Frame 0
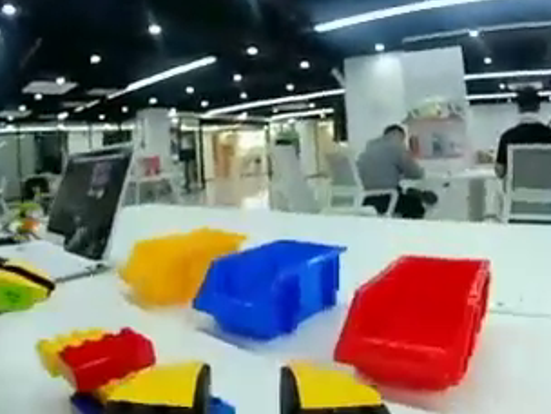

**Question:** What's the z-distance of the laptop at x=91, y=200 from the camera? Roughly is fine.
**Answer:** 0.8m

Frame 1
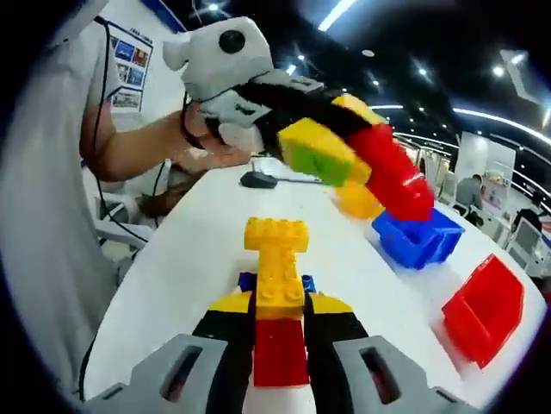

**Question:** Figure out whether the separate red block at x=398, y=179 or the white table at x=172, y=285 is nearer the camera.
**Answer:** The separate red block

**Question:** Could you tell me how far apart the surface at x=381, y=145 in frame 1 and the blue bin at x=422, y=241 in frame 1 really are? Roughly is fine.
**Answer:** 0.2m

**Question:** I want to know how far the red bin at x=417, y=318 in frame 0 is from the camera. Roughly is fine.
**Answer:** 0.4m

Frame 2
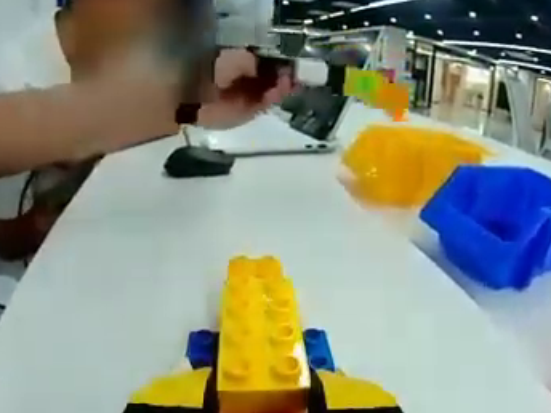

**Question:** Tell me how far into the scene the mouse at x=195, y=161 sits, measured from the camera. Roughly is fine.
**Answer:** 0.5m

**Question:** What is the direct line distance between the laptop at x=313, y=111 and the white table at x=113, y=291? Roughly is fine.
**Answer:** 0.6m

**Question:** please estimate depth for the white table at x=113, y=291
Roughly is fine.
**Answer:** 0.2m

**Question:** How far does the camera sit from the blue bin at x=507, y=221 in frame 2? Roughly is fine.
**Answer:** 0.3m

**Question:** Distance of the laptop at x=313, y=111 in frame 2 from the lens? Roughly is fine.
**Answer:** 0.7m

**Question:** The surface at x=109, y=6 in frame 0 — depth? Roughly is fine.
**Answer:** 3.3m

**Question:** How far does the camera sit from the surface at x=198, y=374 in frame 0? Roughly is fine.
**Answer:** 0.1m

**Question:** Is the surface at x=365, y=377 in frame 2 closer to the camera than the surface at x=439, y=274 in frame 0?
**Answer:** Yes

